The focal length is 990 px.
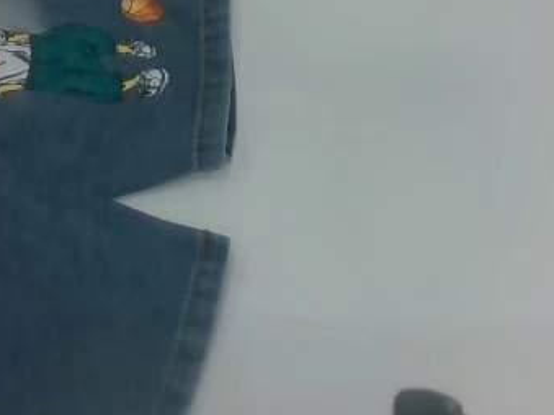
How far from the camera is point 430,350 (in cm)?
50.5

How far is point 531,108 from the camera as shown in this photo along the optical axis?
1.999 ft

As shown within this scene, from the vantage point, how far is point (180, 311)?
0.513 meters

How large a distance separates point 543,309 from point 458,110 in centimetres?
14.4

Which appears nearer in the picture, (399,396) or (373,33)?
(399,396)

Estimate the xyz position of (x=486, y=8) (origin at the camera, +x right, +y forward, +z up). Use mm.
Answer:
(139, 665, 133)

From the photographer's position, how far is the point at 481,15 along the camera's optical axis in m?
0.660

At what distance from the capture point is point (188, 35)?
0.626 metres

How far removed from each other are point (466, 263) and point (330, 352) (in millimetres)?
93

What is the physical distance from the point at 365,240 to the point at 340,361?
0.250 ft

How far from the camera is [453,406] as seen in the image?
490 mm

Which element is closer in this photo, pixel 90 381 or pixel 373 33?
pixel 90 381

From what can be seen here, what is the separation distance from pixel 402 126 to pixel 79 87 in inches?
7.72

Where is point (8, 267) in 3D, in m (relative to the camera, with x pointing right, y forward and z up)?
(-0.140, 0.518, -0.031)

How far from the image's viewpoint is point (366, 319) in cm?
51.4

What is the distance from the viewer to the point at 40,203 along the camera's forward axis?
1.769 ft

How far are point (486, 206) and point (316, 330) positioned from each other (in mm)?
128

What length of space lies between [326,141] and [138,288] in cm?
14.8

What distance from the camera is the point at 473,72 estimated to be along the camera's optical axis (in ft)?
2.058

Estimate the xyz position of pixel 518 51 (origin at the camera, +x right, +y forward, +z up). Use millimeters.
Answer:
(155, 640, 100)
